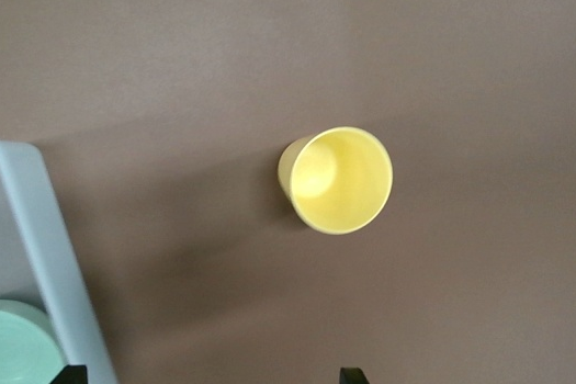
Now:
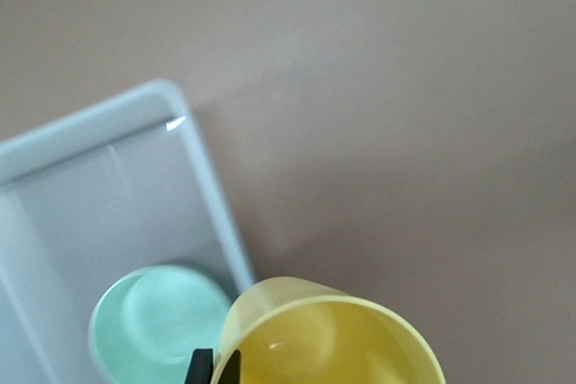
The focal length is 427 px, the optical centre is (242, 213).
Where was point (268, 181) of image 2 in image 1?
[112, 222]
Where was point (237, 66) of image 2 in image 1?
[88, 106]
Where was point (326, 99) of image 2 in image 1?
[176, 149]
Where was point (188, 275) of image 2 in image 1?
[21, 310]
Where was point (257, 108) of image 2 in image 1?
[106, 149]
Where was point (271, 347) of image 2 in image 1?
out of view
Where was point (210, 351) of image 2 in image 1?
on the gripper
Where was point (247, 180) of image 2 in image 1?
[91, 219]
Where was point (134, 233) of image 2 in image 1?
out of view
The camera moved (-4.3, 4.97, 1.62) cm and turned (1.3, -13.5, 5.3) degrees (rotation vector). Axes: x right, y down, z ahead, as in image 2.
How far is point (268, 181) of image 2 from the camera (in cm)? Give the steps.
Match in image 1: (112, 222)
Lens distortion: small
Without the rotation = (112, 222) rotated by (-1.3, 13.5, -5.3) degrees = (218, 238)
Parallax in y = 238 − 181 = 57 px
Pixels from centre = 238 − 213 = 25 px
Depth = (focal length × move down − pixels from centre × move ahead) ÷ parallax = (427 × 4.97 − 25 × 1.62) ÷ 57 = (2122.19 − 40.5) ÷ 57 = 2081.69 ÷ 57 = 36.5 cm
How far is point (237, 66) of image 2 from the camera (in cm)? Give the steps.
Match in image 1: (88, 106)
Lens distortion: small
Without the rotation = (88, 106) rotated by (-1.3, 13.5, -5.3) degrees = (187, 131)
Parallax in y = 131 − 66 = 65 px
Pixels from centre = 131 − 213 = -82 px
Depth = (focal length × move down − pixels from centre × move ahead) ÷ parallax = (427 × 4.97 − (-82) × 1.62) ÷ 65 = (2122.19 − (-132.84)) ÷ 65 = 2255.03 ÷ 65 = 34.7 cm
